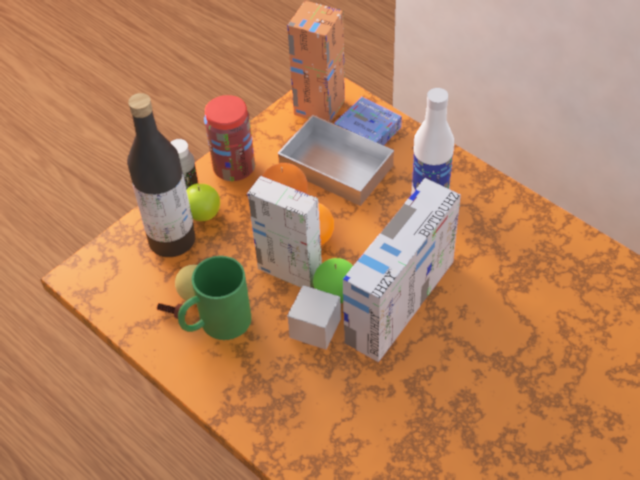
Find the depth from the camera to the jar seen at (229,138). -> 1.62m
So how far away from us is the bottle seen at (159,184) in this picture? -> 1.47m
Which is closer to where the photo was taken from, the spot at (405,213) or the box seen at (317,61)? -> The spot at (405,213)
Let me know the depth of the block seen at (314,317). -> 1.46m
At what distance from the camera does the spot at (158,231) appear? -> 1.56m
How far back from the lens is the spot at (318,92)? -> 1.72m
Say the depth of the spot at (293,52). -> 1.68m
